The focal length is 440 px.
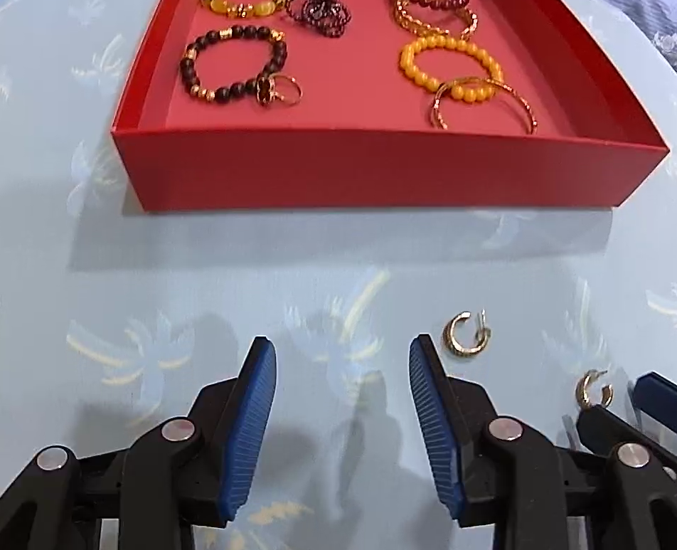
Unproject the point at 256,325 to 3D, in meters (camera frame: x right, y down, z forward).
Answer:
(-0.030, 0.019, 0.159)

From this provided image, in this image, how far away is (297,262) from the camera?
0.17m

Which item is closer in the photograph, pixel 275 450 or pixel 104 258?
pixel 275 450

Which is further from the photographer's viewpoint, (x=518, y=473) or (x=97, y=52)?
(x=97, y=52)

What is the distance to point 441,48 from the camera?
0.25 meters

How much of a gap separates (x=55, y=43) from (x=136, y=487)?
11.21 inches

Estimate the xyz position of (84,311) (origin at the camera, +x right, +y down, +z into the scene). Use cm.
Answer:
(-9.9, 1.6, 15.0)

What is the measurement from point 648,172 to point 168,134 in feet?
0.71

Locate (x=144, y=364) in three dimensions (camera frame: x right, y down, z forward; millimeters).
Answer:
(-70, 34, 146)

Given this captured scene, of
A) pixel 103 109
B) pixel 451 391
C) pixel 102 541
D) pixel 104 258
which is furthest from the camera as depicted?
pixel 103 109

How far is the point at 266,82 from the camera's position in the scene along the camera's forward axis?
200mm

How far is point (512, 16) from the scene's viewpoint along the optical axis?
272 mm

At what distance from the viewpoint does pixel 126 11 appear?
235 mm

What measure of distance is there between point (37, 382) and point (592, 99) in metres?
0.31

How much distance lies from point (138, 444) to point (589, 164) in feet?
0.63

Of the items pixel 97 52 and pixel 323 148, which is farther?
pixel 97 52

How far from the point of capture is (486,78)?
0.24 meters

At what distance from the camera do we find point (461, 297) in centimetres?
17.4

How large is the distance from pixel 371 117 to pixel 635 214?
0.16 m

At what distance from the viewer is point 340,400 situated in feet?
0.50

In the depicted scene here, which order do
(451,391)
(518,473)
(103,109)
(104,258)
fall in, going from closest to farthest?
(518,473) < (451,391) < (104,258) < (103,109)

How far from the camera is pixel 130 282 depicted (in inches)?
6.24

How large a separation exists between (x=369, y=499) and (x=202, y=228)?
122 millimetres
